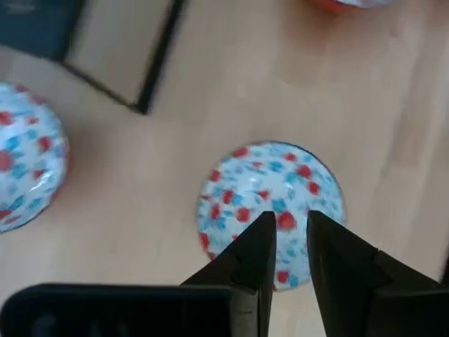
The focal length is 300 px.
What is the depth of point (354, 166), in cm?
31.0
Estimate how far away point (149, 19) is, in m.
0.30
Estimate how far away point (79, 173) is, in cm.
29.0
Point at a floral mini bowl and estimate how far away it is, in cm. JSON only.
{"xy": [8, 139], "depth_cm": 27.4}
